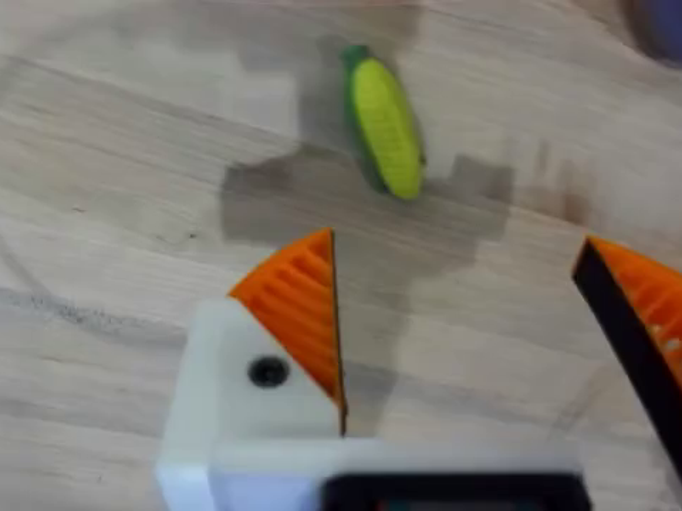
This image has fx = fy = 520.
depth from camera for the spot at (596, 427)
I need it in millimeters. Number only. 395
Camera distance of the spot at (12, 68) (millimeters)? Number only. 292
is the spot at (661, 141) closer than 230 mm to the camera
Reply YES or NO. NO
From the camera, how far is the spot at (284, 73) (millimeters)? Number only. 314
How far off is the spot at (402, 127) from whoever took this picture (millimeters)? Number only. 303
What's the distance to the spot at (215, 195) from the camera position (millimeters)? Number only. 320
